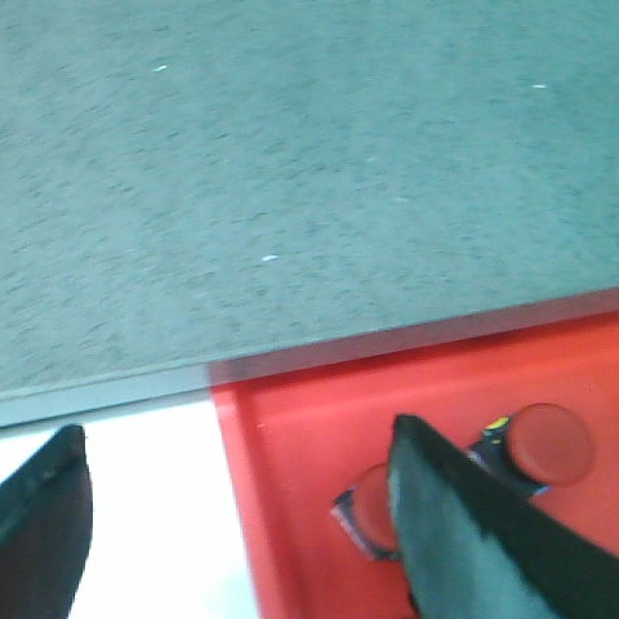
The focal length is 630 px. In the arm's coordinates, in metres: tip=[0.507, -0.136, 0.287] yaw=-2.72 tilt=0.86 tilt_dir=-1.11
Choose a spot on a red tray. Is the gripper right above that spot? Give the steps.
Red tray: at (307, 431)
Where the gripper would land: (272, 578)
Error right in the image ≈ 0.023 m
Error up in the image ≈ 0.082 m
Image right, in the arm's axes = (cos(yaw), sin(yaw)) = (cos(-2.72), sin(-2.72)) = (-0.912, -0.409)
Image up, in the arm's axes = (-sin(yaw), cos(yaw)) = (0.409, -0.912)
Move = error right × image right + error up × image up = 0.023 × (-0.912, -0.409) + 0.082 × (0.409, -0.912) = (0.013, -0.084) m
Goal = tip + move = (0.507, -0.136) + (0.013, -0.084) = (0.520, -0.220) m
Distance to move = √(0.013² + (-0.084)²) = 0.085 m
Lined up (within 0.02 m)? 0.085 ≥ 0.02, so no
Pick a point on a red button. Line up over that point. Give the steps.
Red button: at (547, 437)
Where the gripper would land: (272, 578)
Error right in the image ≈ 0.131 m
Error up in the image ≈ 0.055 m
Image right, in the arm's axes = (cos(yaw), sin(yaw)) = (cos(-2.72), sin(-2.72)) = (-0.912, -0.409)
Image up, in the arm's axes = (-sin(yaw), cos(yaw)) = (0.409, -0.912)
Move = error right × image right + error up × image up = 0.131 × (-0.912, -0.409) + 0.055 × (0.409, -0.912) = (-0.097, -0.104) m
Goal = tip + move = (0.507, -0.136) + (-0.097, -0.104) = (0.410, -0.240) m
Distance to move = √((-0.097)² + (-0.104)²) = 0.142 m
Already lined up (within 0.02 m)? 0.142 ≥ 0.02, so no
